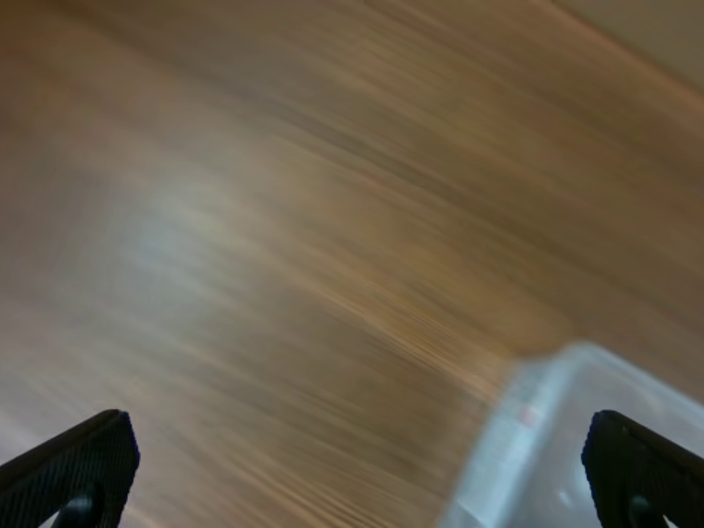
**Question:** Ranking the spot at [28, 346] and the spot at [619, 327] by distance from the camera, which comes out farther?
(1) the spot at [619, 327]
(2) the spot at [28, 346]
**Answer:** (1) the spot at [619, 327]

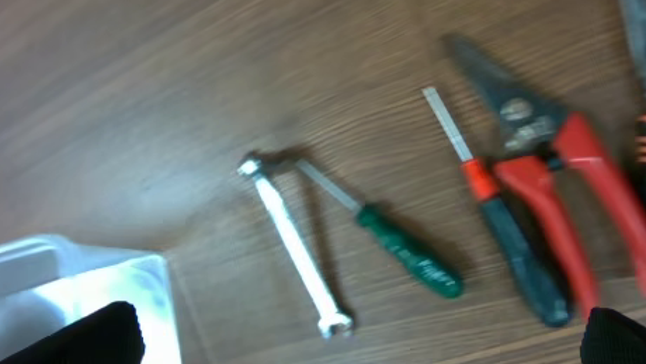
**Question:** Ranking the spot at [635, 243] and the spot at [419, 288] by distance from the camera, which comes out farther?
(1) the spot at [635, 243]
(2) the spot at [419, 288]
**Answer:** (2) the spot at [419, 288]

